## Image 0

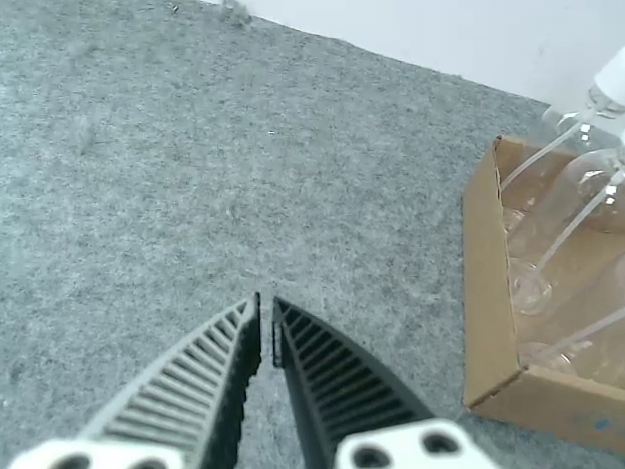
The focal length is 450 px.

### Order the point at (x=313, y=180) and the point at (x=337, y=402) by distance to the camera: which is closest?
The point at (x=337, y=402).

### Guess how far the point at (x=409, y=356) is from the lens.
33.4 cm.

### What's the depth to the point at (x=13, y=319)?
29.1 cm.

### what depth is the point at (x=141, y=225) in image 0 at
33.6 cm.

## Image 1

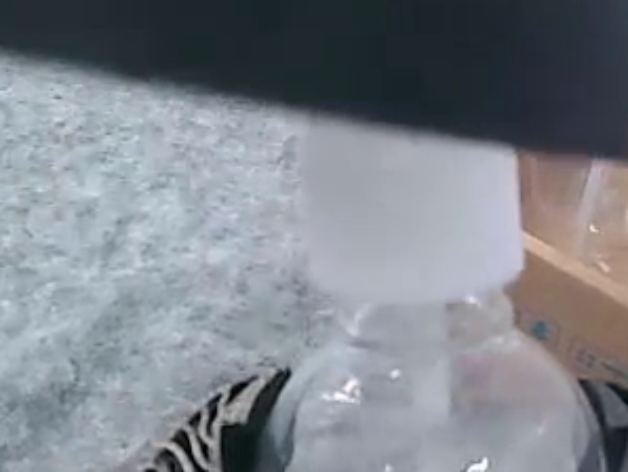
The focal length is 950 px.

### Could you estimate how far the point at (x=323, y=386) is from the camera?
11.5 cm.

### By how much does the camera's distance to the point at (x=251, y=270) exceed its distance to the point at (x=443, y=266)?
18.9 cm.

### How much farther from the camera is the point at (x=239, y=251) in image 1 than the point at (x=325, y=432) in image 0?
20.9 cm.

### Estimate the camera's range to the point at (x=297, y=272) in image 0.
34.7 cm.

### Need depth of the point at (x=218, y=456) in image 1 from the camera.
11.4 cm.

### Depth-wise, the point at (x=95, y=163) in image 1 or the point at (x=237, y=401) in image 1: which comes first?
The point at (x=237, y=401) in image 1.

